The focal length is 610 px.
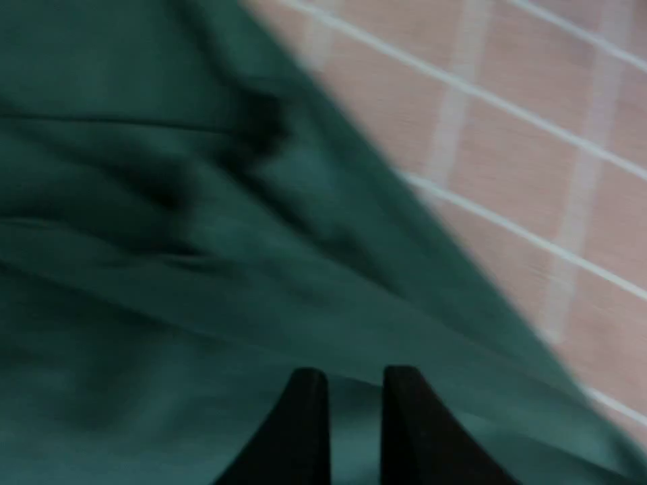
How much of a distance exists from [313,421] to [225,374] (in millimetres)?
103

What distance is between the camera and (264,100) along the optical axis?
0.209 m

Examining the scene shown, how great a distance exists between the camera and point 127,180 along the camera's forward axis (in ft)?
0.641

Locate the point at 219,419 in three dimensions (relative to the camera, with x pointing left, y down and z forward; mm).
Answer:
(32, 55, 190)

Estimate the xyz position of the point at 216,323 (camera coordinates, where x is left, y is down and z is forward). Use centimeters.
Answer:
(3.3, 2.5, 18.9)

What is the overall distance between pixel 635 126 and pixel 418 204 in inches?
3.58

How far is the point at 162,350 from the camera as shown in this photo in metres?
0.191

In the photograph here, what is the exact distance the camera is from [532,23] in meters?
0.228

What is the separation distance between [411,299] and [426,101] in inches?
2.87

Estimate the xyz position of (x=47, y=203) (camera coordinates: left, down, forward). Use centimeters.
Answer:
(8.6, -1.2, 19.4)

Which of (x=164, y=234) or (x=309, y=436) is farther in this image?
(x=164, y=234)

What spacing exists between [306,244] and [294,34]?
3.04 inches

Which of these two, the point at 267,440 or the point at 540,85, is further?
the point at 540,85

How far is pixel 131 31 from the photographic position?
0.201 meters

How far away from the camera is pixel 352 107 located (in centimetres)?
21.7

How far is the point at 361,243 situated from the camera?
0.668ft

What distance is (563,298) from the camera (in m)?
0.218

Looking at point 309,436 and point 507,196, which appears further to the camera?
point 507,196

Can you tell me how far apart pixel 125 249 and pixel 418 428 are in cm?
12.9

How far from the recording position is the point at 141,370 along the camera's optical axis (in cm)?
19.1
